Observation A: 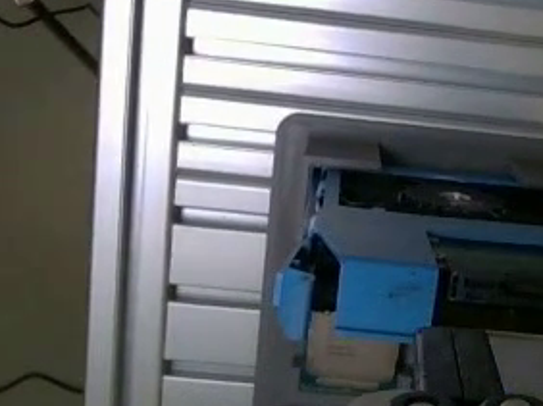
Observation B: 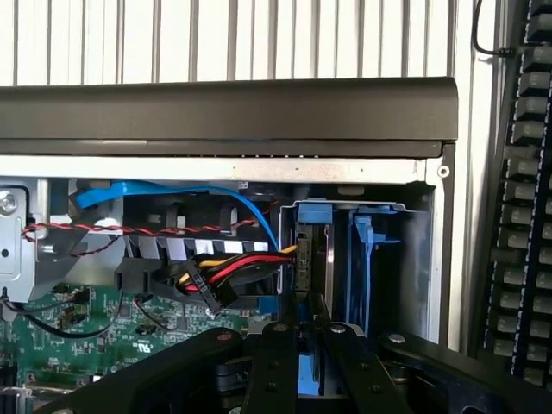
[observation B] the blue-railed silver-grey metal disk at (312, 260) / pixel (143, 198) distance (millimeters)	133
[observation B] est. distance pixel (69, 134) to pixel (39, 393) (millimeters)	312
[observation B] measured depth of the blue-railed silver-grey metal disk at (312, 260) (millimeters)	170
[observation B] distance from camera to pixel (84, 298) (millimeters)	328
